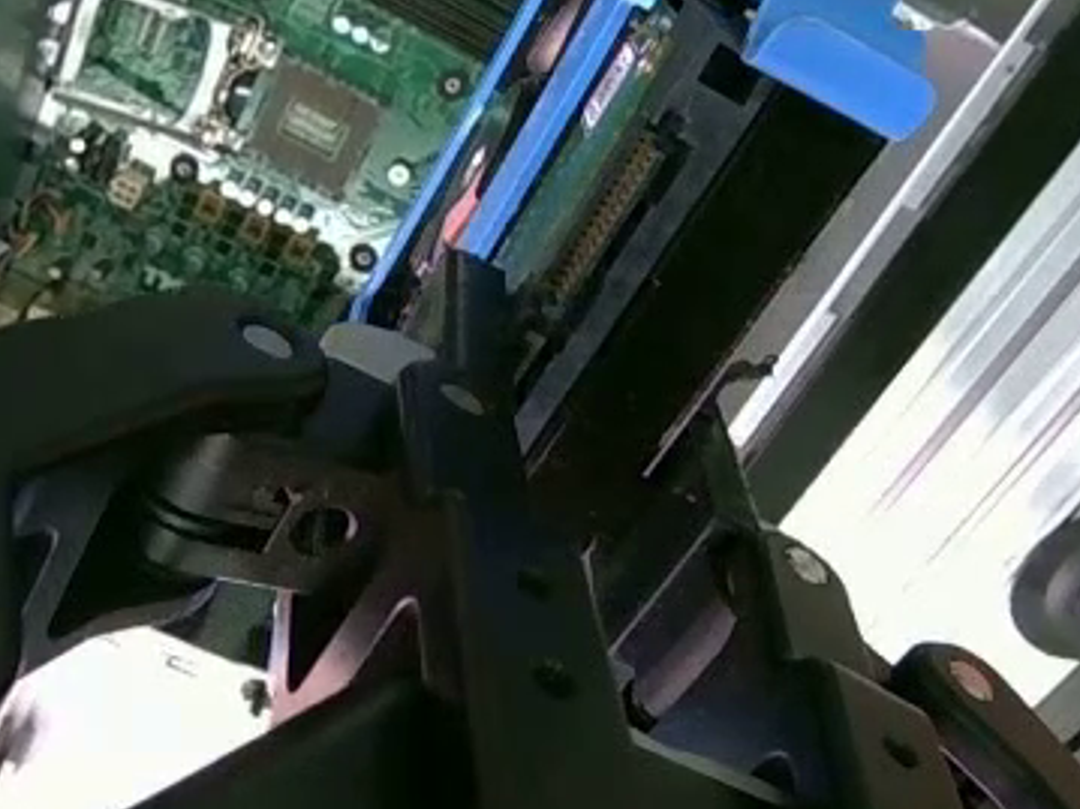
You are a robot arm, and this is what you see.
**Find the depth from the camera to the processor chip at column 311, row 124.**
It's about 0.433m away.

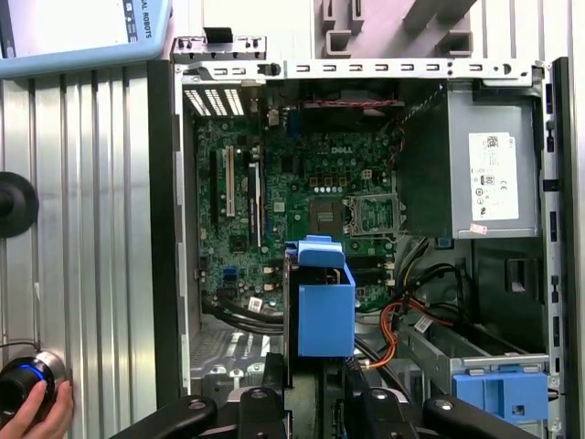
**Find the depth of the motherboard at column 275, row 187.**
It's about 0.453m away.

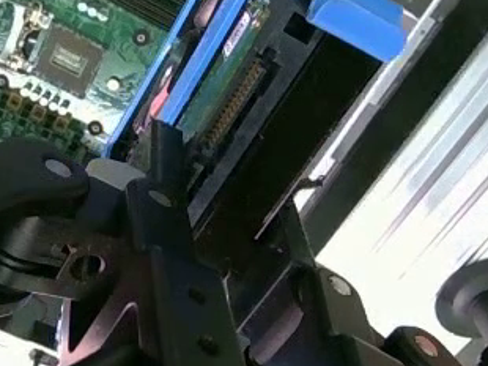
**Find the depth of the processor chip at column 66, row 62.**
It's about 0.437m away.

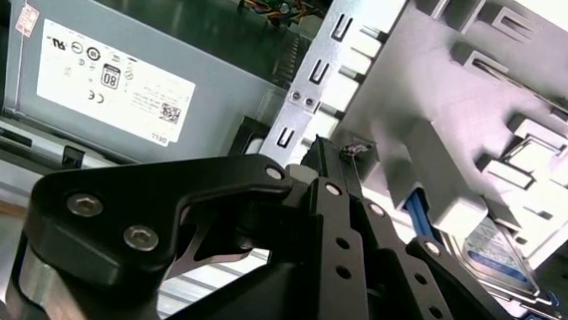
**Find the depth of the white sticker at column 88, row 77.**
It's about 0.205m away.

